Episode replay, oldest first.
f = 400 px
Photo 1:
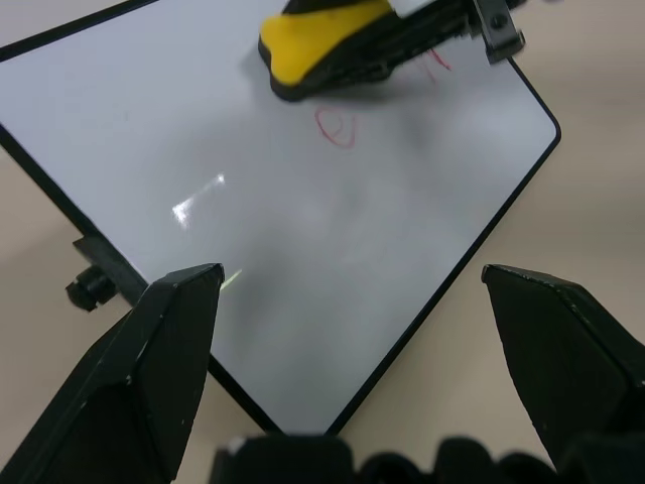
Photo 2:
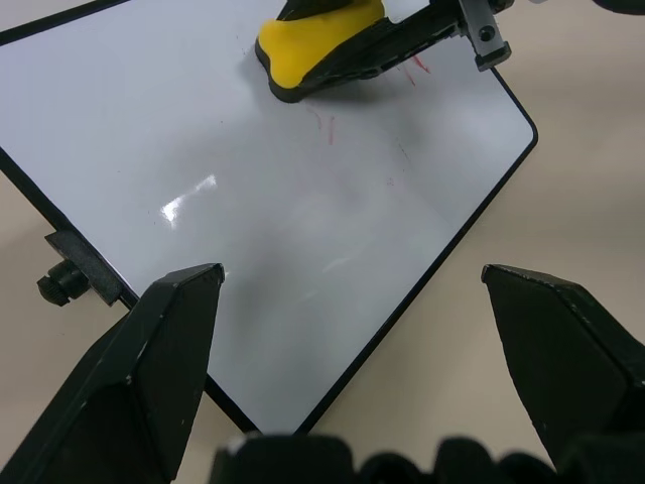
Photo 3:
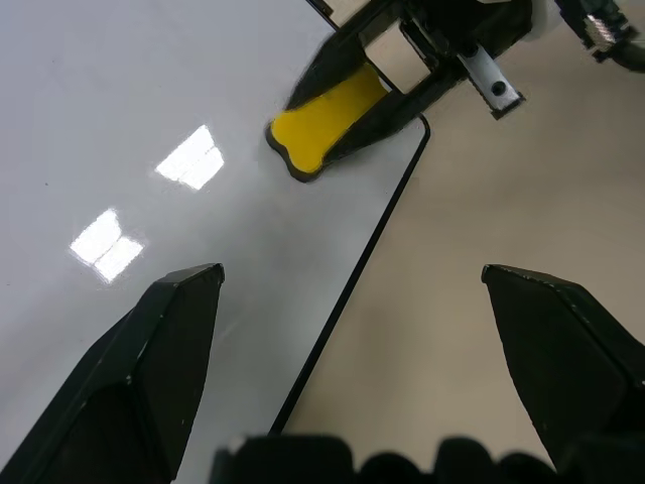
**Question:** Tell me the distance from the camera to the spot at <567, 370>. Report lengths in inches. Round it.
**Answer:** 3 in

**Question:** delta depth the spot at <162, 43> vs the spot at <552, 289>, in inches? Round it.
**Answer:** 4 in

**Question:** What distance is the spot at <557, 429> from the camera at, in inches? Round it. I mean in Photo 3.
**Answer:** 3 in

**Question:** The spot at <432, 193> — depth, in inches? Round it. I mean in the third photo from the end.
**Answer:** 8 in

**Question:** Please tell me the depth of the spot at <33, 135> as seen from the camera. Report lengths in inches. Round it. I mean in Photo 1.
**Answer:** 5 in

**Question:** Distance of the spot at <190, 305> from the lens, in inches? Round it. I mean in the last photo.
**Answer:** 3 in

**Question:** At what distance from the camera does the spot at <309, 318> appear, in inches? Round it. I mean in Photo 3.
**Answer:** 7 in

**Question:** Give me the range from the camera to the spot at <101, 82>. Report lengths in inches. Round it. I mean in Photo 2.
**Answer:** 6 in

